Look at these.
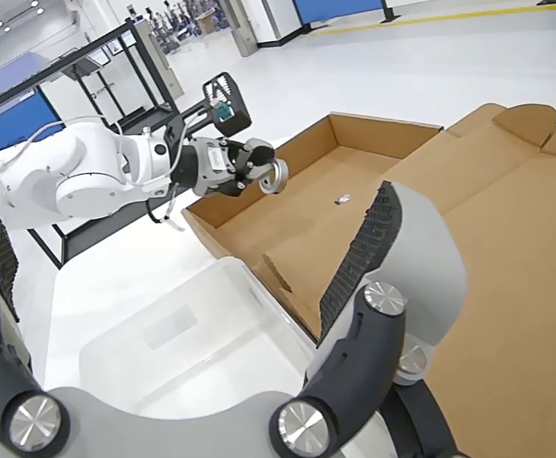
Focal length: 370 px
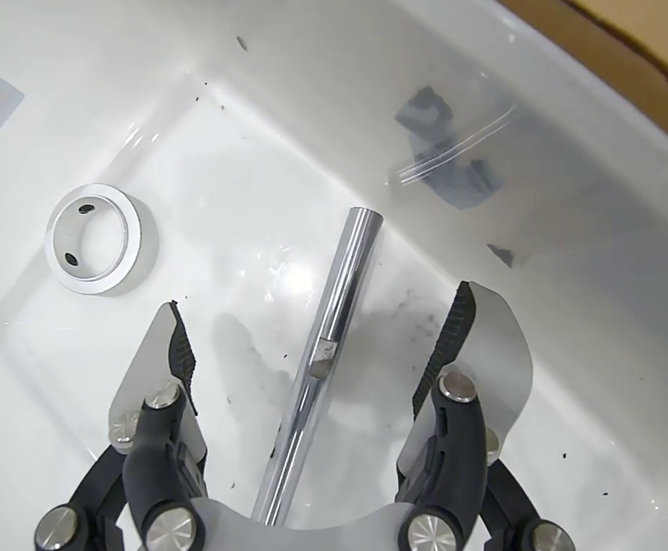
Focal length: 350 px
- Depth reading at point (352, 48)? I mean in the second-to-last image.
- 3.46 m
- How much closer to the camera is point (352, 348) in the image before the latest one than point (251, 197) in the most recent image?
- 0.08 m
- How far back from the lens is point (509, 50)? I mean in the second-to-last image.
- 2.28 m
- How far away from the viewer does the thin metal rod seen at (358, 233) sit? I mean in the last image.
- 0.15 m
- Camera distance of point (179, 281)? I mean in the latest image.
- 0.15 m
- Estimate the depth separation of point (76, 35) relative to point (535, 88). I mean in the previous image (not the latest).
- 2.52 m
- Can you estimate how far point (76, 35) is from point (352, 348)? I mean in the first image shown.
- 5.81 m
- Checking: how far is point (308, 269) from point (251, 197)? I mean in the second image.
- 0.04 m
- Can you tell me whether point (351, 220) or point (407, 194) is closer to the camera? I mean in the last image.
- point (407, 194)
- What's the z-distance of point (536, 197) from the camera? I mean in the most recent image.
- 0.07 m
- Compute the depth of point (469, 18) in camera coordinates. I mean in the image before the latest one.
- 2.87 m
